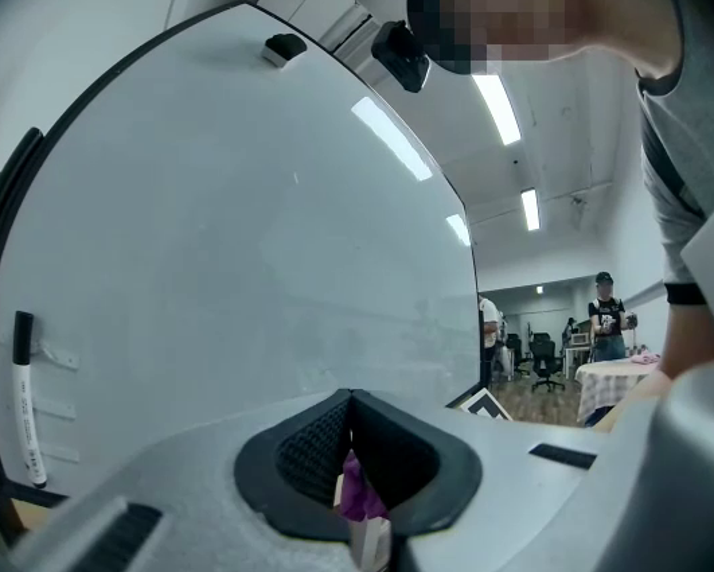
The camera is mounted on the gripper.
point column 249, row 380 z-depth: 176 millimetres
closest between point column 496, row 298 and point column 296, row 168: Point column 296, row 168
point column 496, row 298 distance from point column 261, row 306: 5689 millimetres
